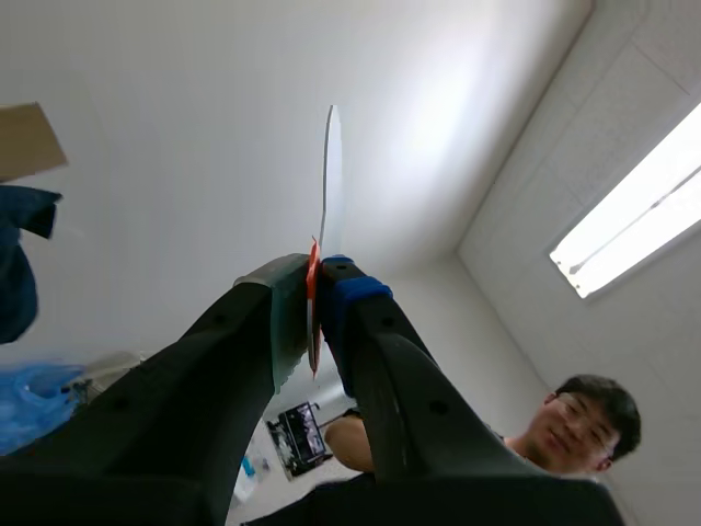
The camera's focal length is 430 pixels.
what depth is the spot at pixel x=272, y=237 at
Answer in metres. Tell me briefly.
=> Close to 1.7 m.
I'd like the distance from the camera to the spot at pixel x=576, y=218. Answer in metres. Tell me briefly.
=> 1.8 m, roughly.
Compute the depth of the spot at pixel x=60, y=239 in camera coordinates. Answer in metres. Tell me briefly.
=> About 1.2 m from the camera.
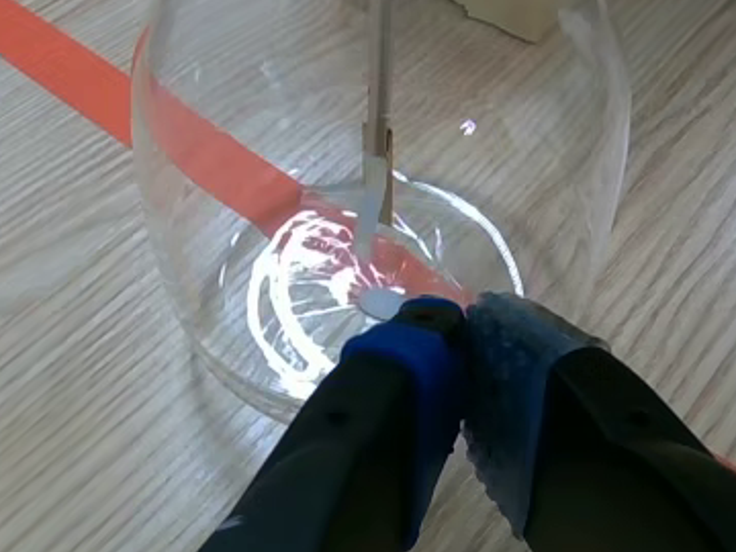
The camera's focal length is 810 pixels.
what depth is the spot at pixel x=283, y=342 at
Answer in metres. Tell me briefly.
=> Close to 0.2 m.
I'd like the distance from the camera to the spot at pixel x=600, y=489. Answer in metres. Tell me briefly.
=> 0.1 m, roughly.
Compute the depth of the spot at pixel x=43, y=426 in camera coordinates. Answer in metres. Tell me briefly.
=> About 0.2 m from the camera.
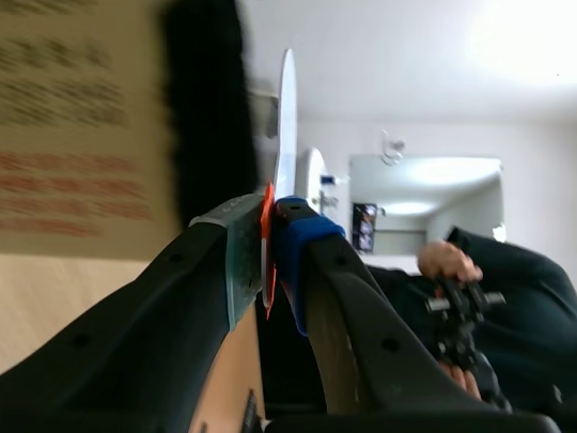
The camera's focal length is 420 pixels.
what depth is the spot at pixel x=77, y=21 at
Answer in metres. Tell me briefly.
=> Close to 0.1 m.
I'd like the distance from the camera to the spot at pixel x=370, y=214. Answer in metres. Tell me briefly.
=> 2.9 m, roughly.
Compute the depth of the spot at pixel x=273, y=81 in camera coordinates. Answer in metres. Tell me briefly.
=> About 2.0 m from the camera.
